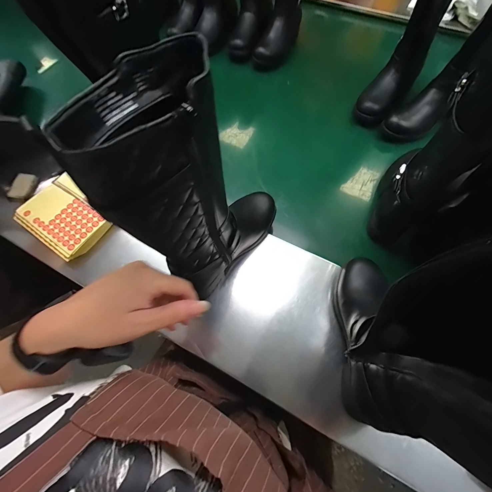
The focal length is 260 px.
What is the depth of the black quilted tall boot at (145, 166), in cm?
32.7
